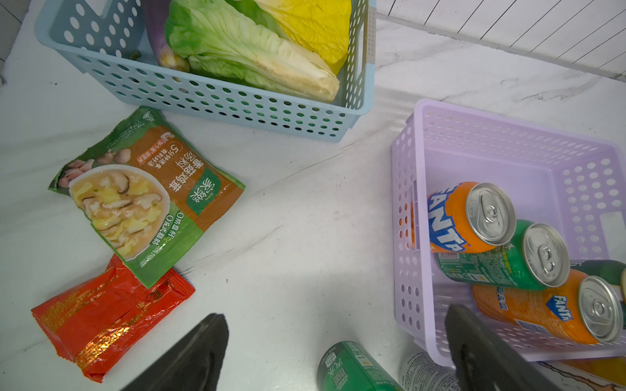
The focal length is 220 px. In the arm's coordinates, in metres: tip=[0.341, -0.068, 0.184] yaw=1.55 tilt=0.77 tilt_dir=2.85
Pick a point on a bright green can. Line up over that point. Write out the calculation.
Bright green can: at (529, 264)
Going straight down, the gripper lands at: (287, 282)
Offset right in the picture ≈ 0.203 m
Offset up in the picture ≈ 0.019 m
Picture right, in the arm's axes = (cos(yaw), sin(yaw)) = (cos(1.55), sin(1.55)) = (0.021, 1.000)
Picture up, in the arm's axes = (-sin(yaw), cos(yaw)) = (-1.000, 0.021)
Move = offset right · picture right + offset up · picture up = 0.203 · (0.021, 1.000) + 0.019 · (-1.000, 0.021) = (-0.015, 0.203) m
Goal = tip + move = (0.341, -0.068) + (-0.015, 0.203) = (0.326, 0.135) m
Length of the move = √((-0.015)² + 0.203²) = 0.204 m
Lined up before the move (within 0.02 m)? 0.204 ≥ 0.02, so no
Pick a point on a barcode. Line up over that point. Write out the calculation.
Barcode: at (535, 327)
Going straight down, the gripper lands at: (287, 282)
Offset right in the picture ≈ 0.250 m
Offset up in the picture ≈ -0.042 m
Picture right, in the arm's axes = (cos(yaw), sin(yaw)) = (cos(1.55), sin(1.55)) = (0.021, 1.000)
Picture up, in the arm's axes = (-sin(yaw), cos(yaw)) = (-1.000, 0.021)
Move = offset right · picture right + offset up · picture up = 0.250 · (0.021, 1.000) + (-0.042) · (-1.000, 0.021) = (0.047, 0.249) m
Goal = tip + move = (0.341, -0.068) + (0.047, 0.249) = (0.388, 0.181) m
Length of the move = √(0.047² + 0.249²) = 0.253 m
Lined up before the move (within 0.02 m)? 0.253 ≥ 0.02, so no
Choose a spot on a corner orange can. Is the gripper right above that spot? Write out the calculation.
Corner orange can: at (472, 222)
Going straight down, the gripper lands at: (287, 282)
Offset right in the picture ≈ 0.147 m
Offset up in the picture ≈ 0.053 m
Picture right, in the arm's axes = (cos(yaw), sin(yaw)) = (cos(1.55), sin(1.55)) = (0.021, 1.000)
Picture up, in the arm's axes = (-sin(yaw), cos(yaw)) = (-1.000, 0.021)
Move = offset right · picture right + offset up · picture up = 0.147 · (0.021, 1.000) + 0.053 · (-1.000, 0.021) = (-0.050, 0.148) m
Goal = tip + move = (0.341, -0.068) + (-0.050, 0.148) = (0.291, 0.080) m
Length of the move = √((-0.050)² + 0.148²) = 0.156 m
Lined up (within 0.02 m)? 0.156 ≥ 0.02, so no
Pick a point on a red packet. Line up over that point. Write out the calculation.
Red packet: at (94, 321)
Going straight down, the gripper lands at: (287, 282)
Offset right in the picture ≈ -0.167 m
Offset up in the picture ≈ -0.023 m
Picture right, in the arm's axes = (cos(yaw), sin(yaw)) = (cos(1.55), sin(1.55)) = (0.021, 1.000)
Picture up, in the arm's axes = (-sin(yaw), cos(yaw)) = (-1.000, 0.021)
Move = offset right · picture right + offset up · picture up = -0.167 · (0.021, 1.000) + (-0.023) · (-1.000, 0.021) = (0.019, -0.167) m
Goal = tip + move = (0.341, -0.068) + (0.019, -0.167) = (0.360, -0.235) m
Length of the move = √(0.019² + (-0.167)²) = 0.168 m
Lined up before the move (within 0.02 m)? 0.168 ≥ 0.02, so no
